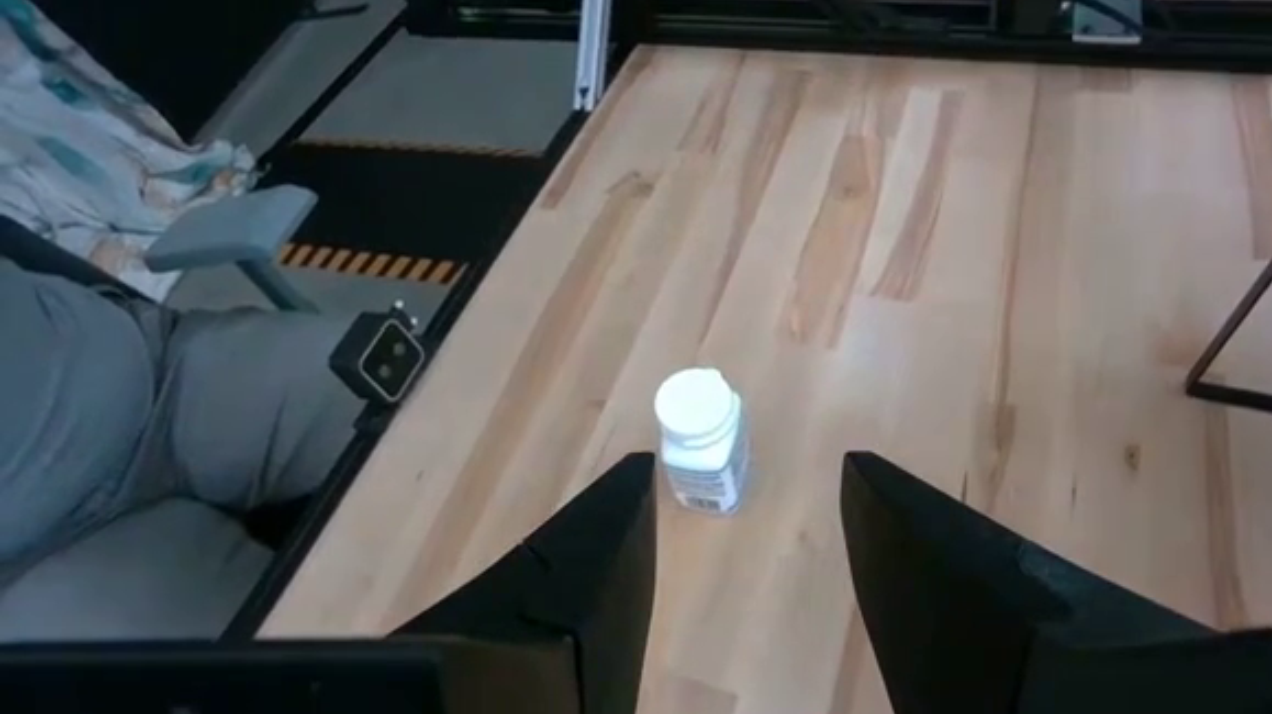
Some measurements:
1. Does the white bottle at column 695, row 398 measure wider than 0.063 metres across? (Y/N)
N
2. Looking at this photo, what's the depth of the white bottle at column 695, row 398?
0.356 metres
